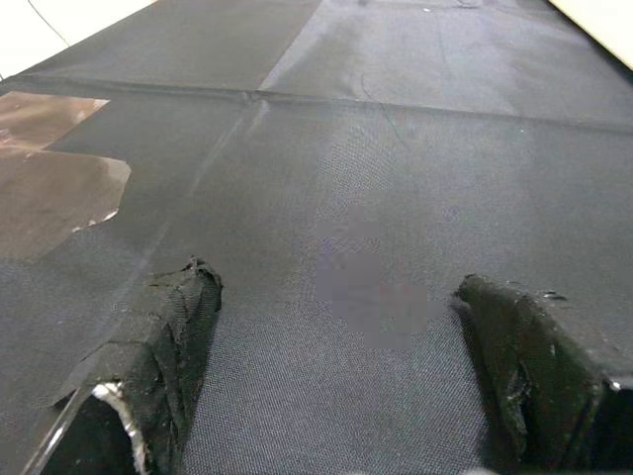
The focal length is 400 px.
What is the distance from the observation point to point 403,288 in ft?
0.40

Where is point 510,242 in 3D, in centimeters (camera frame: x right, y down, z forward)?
(6.5, 0.2, 13.6)

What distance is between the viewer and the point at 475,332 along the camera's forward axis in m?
0.11

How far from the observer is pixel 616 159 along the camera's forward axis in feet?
0.58

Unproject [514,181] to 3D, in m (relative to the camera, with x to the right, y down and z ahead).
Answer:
(0.079, -0.022, 0.163)

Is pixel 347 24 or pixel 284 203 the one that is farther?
pixel 347 24

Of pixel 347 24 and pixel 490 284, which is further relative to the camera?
pixel 347 24

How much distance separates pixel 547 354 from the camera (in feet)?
0.23

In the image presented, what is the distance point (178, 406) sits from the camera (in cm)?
7.8

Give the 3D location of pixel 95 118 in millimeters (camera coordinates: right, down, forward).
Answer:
(-110, -58, 195)

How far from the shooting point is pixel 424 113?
0.682 ft

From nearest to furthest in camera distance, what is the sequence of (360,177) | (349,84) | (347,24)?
(360,177)
(349,84)
(347,24)

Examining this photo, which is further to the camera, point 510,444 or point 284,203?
point 284,203

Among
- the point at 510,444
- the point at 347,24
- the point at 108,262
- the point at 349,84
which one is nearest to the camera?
the point at 510,444

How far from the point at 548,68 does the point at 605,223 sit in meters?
0.16

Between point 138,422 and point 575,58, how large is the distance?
32.6cm

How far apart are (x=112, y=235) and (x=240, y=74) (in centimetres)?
14.6

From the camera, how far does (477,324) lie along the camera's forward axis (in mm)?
106

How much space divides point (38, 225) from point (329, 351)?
11.0 cm

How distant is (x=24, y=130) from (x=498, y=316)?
21.2 centimetres

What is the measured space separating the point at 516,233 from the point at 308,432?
9.8 cm

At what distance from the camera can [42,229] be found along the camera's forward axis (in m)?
0.14

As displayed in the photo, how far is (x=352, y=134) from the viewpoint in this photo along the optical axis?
191mm
